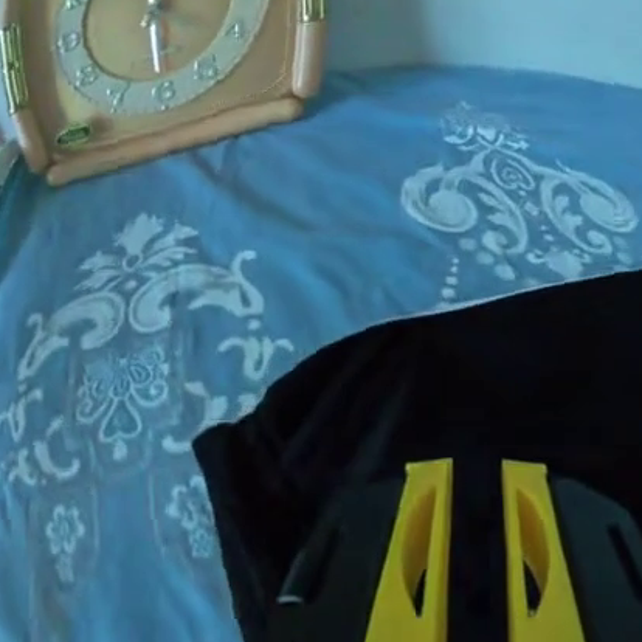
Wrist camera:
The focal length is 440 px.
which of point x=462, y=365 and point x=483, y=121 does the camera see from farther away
point x=483, y=121

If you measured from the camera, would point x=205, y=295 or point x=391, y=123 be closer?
point x=205, y=295

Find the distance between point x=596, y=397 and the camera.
26.8 cm

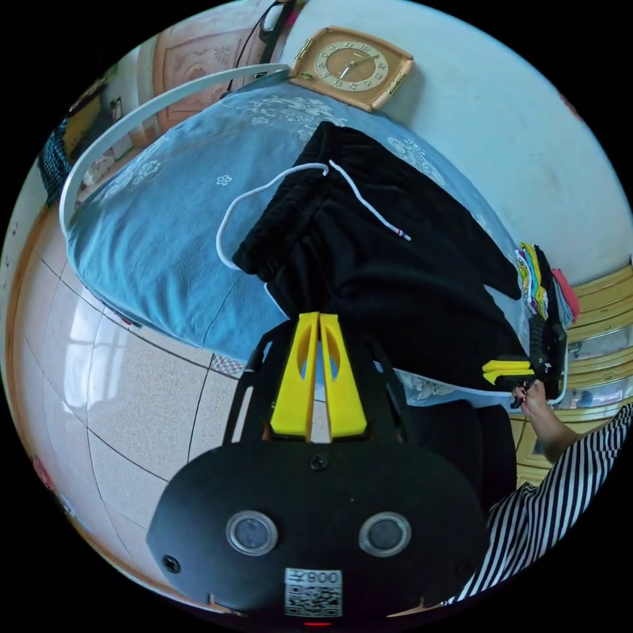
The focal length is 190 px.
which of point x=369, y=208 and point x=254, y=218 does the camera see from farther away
point x=369, y=208

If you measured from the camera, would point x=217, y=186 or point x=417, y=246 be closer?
point x=217, y=186

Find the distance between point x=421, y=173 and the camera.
38.1 cm

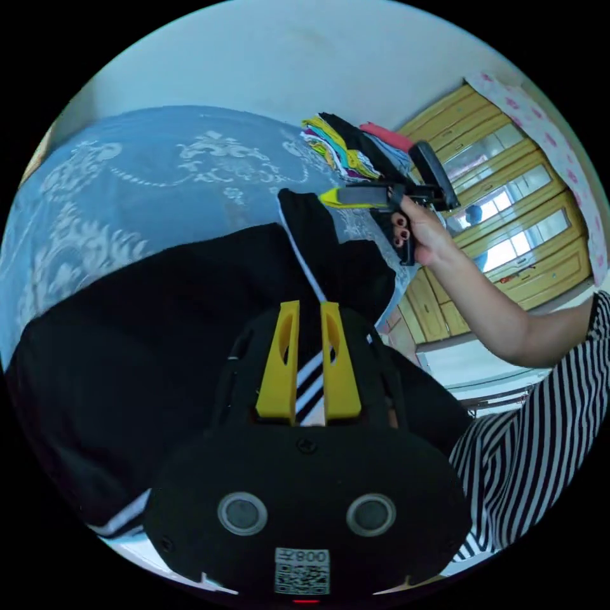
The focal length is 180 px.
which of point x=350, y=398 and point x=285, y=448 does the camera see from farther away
point x=350, y=398

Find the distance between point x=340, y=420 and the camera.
6.2 cm

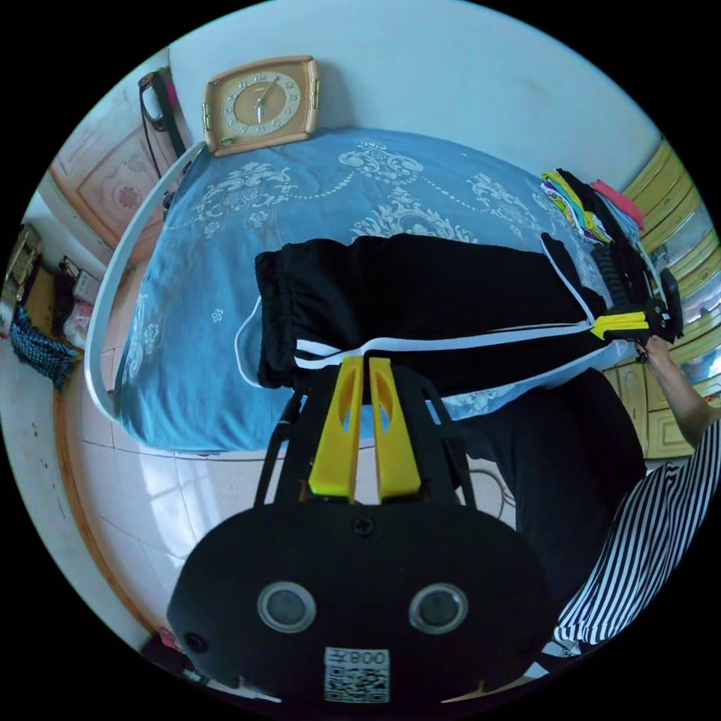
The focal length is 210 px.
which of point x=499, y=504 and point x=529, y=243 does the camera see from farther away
point x=499, y=504

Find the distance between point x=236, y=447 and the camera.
28.5 cm

